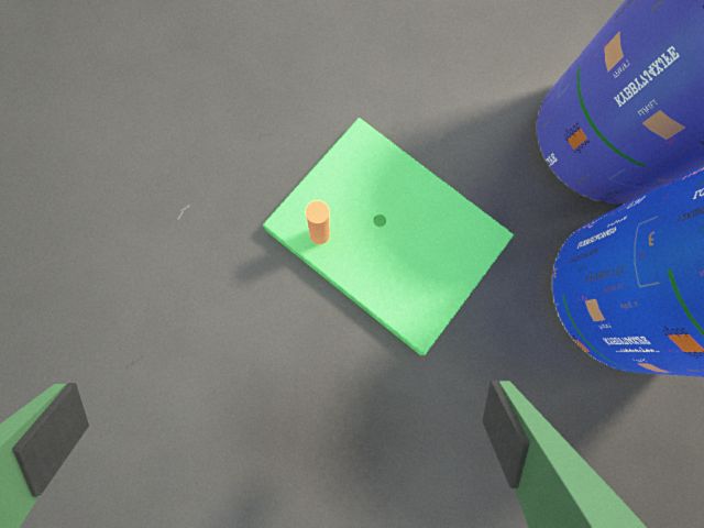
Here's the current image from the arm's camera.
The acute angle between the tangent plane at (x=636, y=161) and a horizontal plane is 90°.
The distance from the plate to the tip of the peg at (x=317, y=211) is 3 cm.
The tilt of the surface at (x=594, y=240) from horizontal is 90°.
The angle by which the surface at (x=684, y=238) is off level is 90°.
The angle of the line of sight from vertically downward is 12°.
